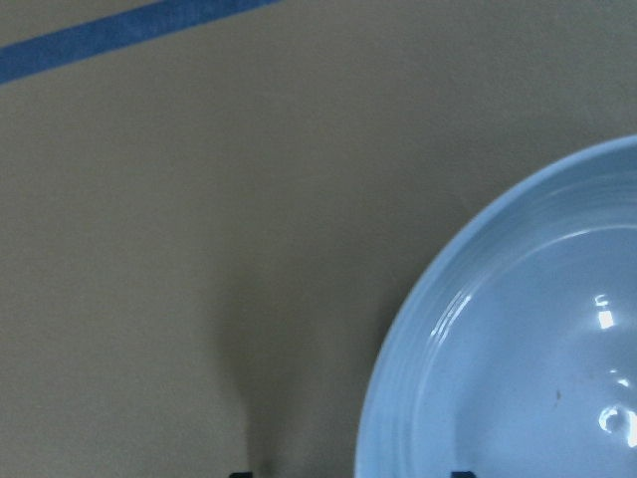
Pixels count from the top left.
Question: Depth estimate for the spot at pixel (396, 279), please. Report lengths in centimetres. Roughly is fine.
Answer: 16cm.

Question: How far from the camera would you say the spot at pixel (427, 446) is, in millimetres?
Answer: 150mm.

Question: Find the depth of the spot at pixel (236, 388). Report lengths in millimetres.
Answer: 154mm.

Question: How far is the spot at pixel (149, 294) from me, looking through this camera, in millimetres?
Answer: 148mm.

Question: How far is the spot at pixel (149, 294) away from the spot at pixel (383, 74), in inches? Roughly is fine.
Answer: 4in.

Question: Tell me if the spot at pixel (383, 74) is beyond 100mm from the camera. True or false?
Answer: True.

